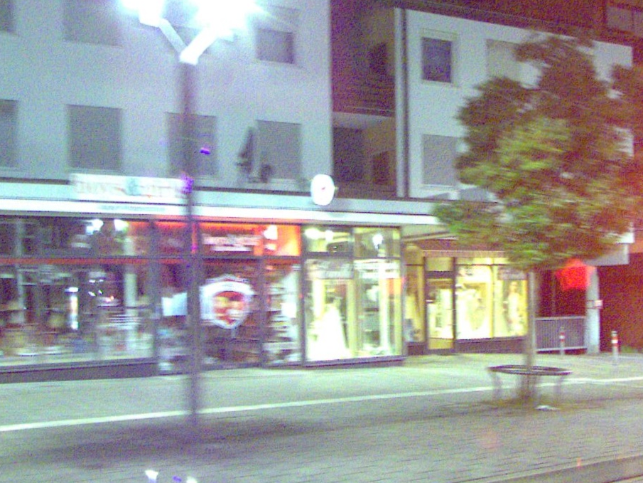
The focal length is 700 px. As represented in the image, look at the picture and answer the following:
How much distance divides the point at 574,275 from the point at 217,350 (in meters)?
17.4

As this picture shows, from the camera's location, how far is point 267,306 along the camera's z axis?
15885mm

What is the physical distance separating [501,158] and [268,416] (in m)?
5.07

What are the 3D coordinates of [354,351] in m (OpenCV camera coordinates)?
(0.72, 2.42, 16.25)

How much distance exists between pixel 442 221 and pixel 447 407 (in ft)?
10.9

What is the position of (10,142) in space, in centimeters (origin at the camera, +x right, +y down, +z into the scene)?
(-701, -220, 1510)

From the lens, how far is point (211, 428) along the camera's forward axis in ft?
25.9

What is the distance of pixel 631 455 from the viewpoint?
773cm

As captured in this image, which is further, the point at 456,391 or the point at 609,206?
the point at 456,391

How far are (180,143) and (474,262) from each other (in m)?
16.5

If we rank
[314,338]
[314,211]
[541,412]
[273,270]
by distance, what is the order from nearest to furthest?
1. [541,412]
2. [314,211]
3. [273,270]
4. [314,338]

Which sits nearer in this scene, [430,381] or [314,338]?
[430,381]

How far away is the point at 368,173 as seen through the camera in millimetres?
22041

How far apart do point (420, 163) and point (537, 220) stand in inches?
436

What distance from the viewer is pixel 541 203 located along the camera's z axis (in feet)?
35.1

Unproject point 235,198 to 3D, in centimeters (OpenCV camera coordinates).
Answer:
(-171, -82, 1381)

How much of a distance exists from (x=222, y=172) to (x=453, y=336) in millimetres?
9077

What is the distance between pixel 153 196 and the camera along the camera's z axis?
12.8m

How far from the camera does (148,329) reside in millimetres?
13245

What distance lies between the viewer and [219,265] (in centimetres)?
1713

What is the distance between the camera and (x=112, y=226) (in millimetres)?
15566

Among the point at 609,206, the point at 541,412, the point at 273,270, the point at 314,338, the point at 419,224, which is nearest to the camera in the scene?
the point at 541,412
